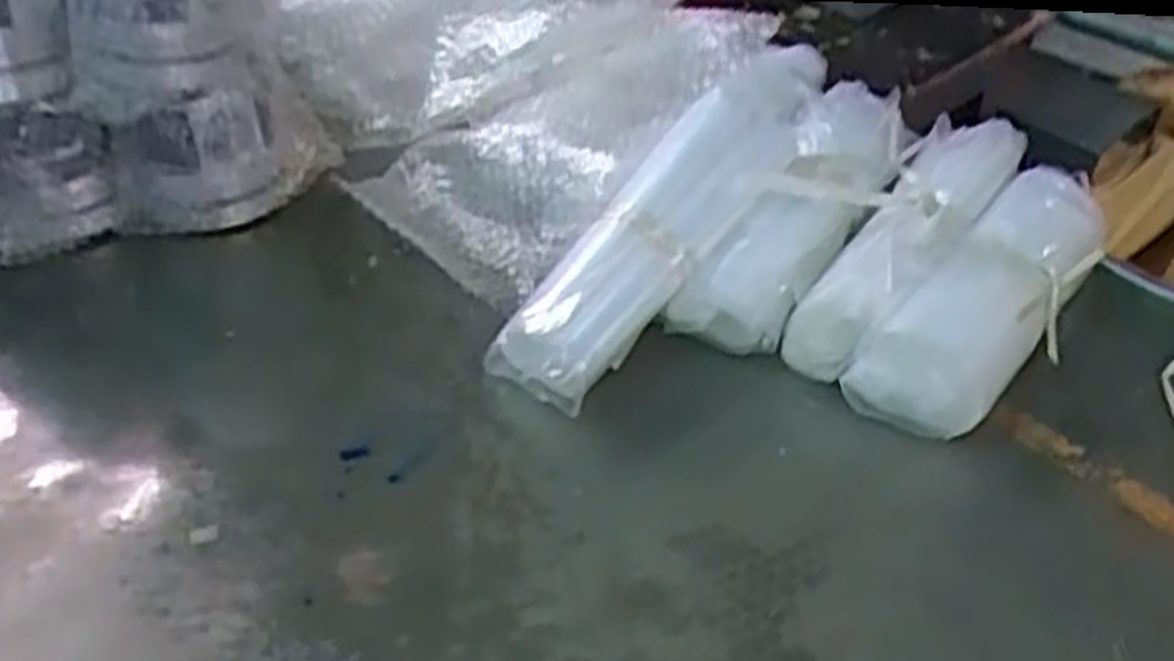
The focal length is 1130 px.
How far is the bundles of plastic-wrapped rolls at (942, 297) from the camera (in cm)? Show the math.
Opposite edges: (1055, 168), (868, 416)
True size ~ 19.8 cm
Apparent size = sqrt((1055 - 868)**2 + (416 - 168)**2) = 311 px
Depth = focal length * true size / apparent size = 1130 * 19.8 / 311 = 71.9 cm
